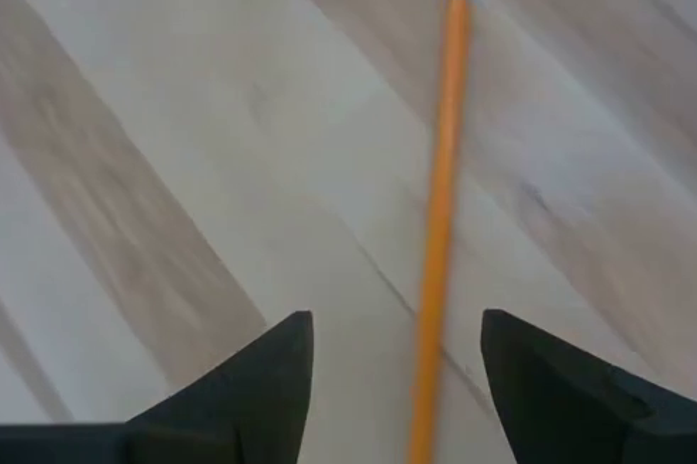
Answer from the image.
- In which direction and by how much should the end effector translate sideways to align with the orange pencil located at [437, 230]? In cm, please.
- That's 1.7 cm to the right.
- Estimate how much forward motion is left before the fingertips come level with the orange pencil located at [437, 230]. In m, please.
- Close to 0.048 m.
